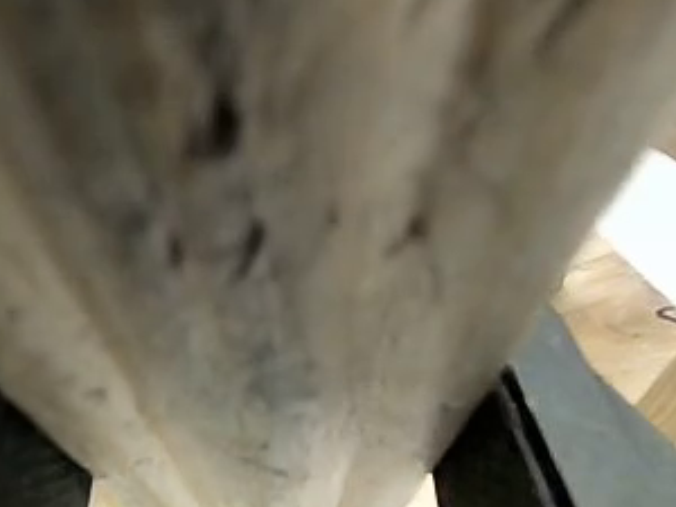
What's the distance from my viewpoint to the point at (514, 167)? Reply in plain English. Seen from the camera, the point at (514, 167) lies at a depth of 4.9 cm.
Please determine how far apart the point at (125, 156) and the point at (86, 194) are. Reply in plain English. distance from the point at (125, 156) to the point at (86, 194) is roughly 0.4 cm
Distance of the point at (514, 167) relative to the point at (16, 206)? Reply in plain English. The 3D distance between the point at (16, 206) and the point at (514, 167) comes to 3.5 cm.
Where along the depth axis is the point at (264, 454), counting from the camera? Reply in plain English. Along the camera's viewing axis, the point at (264, 454) is 7.3 cm out.
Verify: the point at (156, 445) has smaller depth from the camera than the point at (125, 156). no
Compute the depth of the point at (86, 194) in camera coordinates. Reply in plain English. The photo places the point at (86, 194) at a depth of 4.5 cm.
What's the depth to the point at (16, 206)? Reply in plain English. The point at (16, 206) lies at roughly 4.5 cm from the camera.
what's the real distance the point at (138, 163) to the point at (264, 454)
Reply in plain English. The distance of the point at (138, 163) from the point at (264, 454) is about 4.0 cm.
